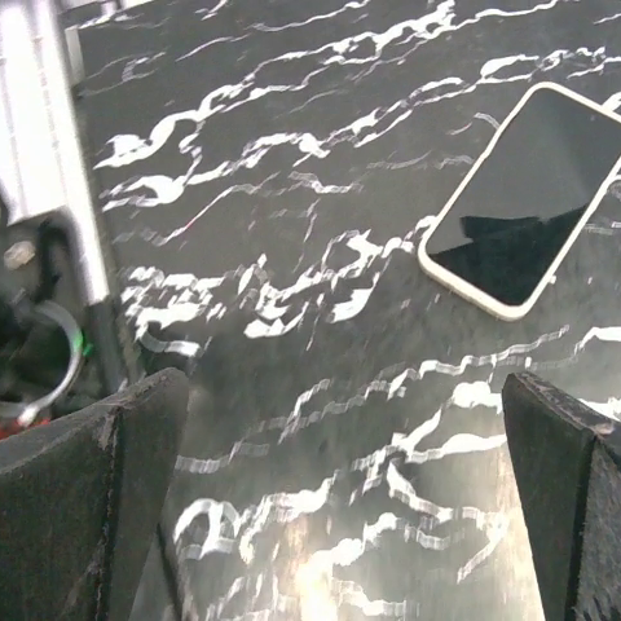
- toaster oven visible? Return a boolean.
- False
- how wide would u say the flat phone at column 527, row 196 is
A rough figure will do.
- 3 inches.
